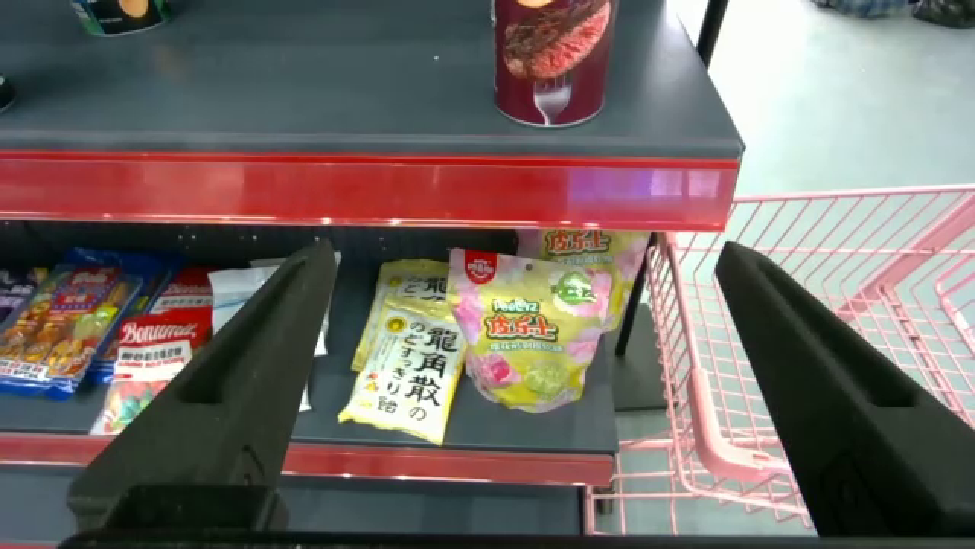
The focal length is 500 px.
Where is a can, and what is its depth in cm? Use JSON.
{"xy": [553, 32], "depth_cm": 24.3}
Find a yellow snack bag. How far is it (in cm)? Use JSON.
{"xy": [404, 389], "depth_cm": 61.5}
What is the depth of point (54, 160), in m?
0.286
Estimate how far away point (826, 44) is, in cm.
238.3
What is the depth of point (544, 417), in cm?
61.6
